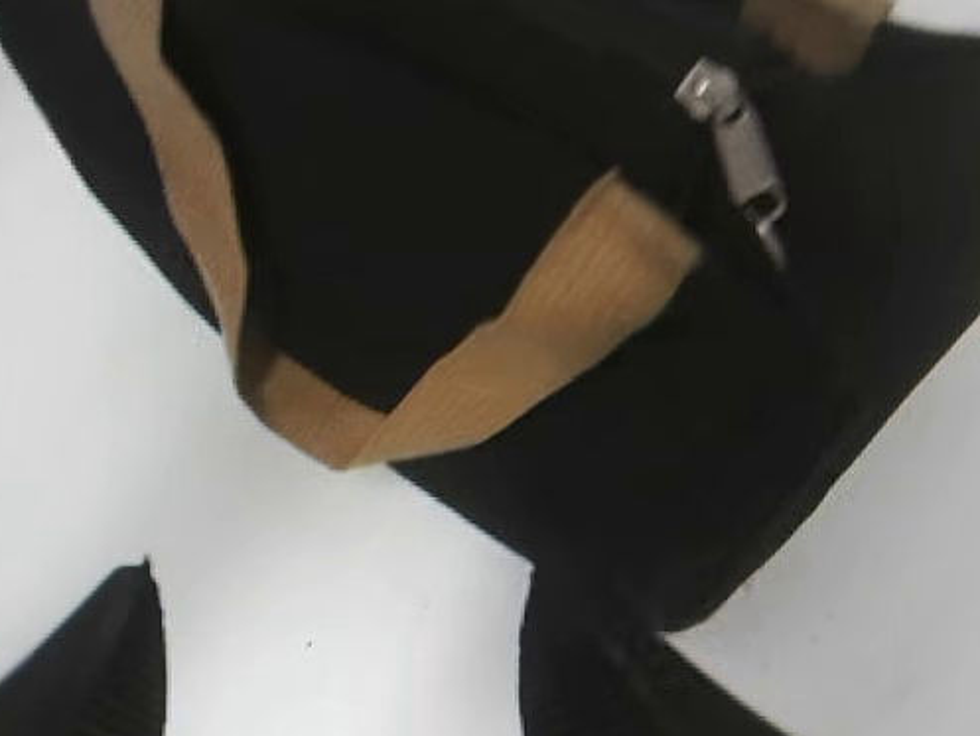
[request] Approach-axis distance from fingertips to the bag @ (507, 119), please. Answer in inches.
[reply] About 3.8 inches.
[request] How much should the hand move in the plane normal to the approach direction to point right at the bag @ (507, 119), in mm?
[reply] It's 34 millimeters right and 51 millimeters up in the gripper's frame.
